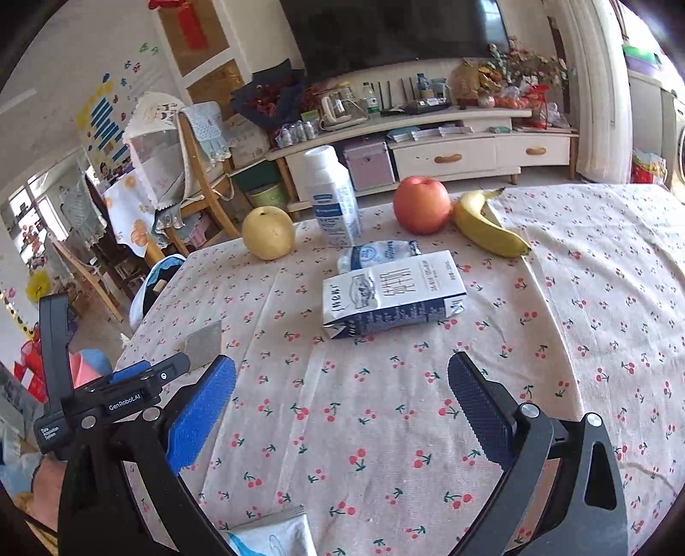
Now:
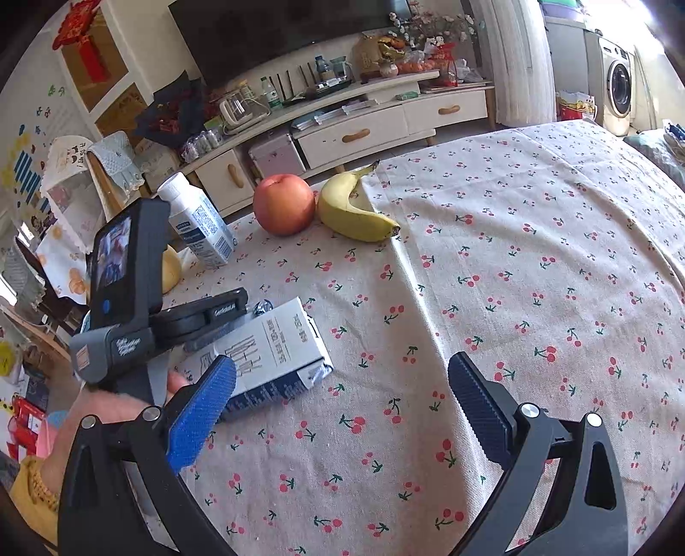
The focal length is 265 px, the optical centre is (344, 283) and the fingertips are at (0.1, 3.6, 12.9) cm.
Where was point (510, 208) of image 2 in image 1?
[605, 254]
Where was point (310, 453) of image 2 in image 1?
[452, 429]
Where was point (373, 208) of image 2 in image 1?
[503, 228]
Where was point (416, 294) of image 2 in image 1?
[546, 305]
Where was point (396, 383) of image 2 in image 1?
[530, 373]
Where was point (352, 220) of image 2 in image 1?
[491, 233]
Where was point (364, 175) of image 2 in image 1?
[489, 197]
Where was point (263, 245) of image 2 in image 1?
[395, 237]
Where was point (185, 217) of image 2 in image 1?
[329, 190]
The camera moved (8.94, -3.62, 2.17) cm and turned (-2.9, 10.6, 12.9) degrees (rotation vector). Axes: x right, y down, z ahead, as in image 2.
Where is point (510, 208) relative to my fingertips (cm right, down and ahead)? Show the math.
Same point in image 1: (605, 254)
Lens distortion: too large to triangulate
Depth ≈ 22.9 cm
Right of the camera ≈ 17.4 cm
Down from the camera ≈ -7.8 cm
From the fingertips = (right, down, depth) − fingertips = (17.4, -7.8, 22.9) − (0.1, 3.6, 12.9) = (17.3, -11.4, 10.0) cm
Between the fingers? no
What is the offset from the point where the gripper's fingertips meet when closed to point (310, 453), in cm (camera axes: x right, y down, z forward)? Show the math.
Same point in image 1: (452, 429)
Lens distortion: too large to triangulate
Depth ≈ 15.1 cm
Right of the camera ≈ -2.3 cm
Down from the camera ≈ 11.5 cm
From the fingertips = (right, down, depth) − fingertips = (-2.3, 11.5, 15.1) − (0.1, 3.6, 12.9) = (-2.4, 7.9, 2.2) cm
Between the fingers? no
